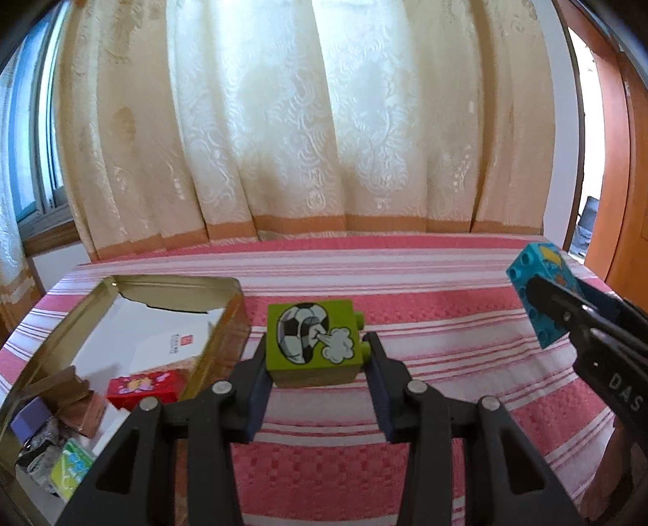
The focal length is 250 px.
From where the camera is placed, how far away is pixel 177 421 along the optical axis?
0.059m

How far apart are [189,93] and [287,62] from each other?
0.496 feet

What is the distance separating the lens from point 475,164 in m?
0.387

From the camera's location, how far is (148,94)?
0.267 meters

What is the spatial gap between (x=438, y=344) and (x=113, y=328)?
1.143ft

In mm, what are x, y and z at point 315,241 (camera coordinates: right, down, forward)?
(-14, -36, 424)

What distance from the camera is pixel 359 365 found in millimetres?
92

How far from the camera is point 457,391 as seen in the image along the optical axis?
6.36 inches

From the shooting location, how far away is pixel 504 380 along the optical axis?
161 millimetres

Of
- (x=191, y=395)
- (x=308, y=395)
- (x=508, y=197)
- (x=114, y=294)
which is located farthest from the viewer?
(x=508, y=197)

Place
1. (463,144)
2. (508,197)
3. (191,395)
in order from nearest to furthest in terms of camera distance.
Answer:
1. (191,395)
2. (463,144)
3. (508,197)

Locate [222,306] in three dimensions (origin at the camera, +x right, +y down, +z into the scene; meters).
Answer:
(-0.101, 0.042, 0.235)

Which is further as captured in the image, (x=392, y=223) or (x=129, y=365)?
(x=392, y=223)

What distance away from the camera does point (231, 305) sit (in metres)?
0.191

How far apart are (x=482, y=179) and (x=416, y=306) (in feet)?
1.091

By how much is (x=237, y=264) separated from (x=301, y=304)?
0.277 meters

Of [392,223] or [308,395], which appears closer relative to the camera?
[308,395]

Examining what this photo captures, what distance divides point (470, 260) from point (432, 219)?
129mm

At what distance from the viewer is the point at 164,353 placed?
159mm

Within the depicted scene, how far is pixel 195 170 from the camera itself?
350mm

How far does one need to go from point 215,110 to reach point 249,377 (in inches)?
15.07

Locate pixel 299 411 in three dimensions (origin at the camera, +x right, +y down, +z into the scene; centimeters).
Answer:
(-1.7, 10.6, 15.8)
